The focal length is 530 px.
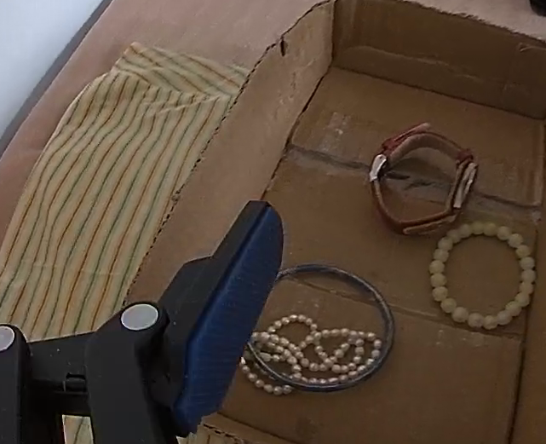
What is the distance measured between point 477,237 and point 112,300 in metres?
0.201

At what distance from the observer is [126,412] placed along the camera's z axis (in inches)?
2.73

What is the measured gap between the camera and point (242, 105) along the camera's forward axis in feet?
0.870

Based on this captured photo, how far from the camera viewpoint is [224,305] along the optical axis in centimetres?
9.3

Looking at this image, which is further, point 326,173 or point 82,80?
point 82,80

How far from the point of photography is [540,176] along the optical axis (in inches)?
11.16

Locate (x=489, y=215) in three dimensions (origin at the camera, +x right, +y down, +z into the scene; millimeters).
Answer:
(119, -1, 276)

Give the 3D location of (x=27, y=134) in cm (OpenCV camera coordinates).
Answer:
(-18.2, -4.9, 35.2)

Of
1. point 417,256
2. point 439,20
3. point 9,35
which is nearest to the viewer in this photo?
point 417,256

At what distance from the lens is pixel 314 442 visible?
226 mm

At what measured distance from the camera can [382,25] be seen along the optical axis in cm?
31.1

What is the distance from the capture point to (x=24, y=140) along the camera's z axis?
34.8 cm

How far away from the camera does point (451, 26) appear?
291mm

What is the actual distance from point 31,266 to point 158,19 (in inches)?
9.16

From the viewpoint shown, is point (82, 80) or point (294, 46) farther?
point (82, 80)

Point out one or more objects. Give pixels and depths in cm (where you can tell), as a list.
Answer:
- cream bead bracelet [482, 277]
- red-strapped watch [425, 179]: 29.3 cm
- pearl strand [314, 349]
- dark bangle [376, 297]

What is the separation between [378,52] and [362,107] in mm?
40

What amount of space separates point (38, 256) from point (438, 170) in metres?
0.245
